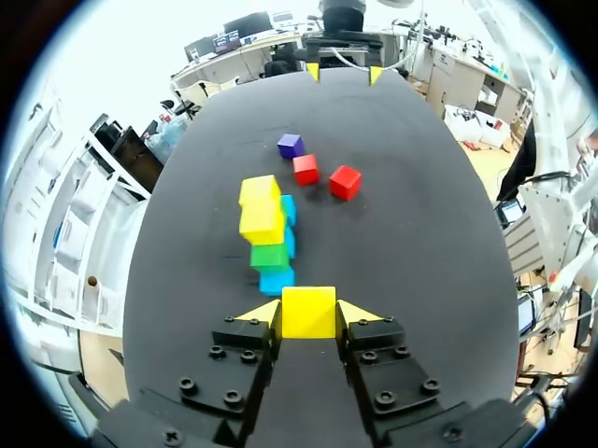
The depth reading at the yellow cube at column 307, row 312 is 10.6 centimetres.
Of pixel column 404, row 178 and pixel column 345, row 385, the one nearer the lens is pixel column 345, row 385.
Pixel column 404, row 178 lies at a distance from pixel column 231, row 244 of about 27.5 centimetres.
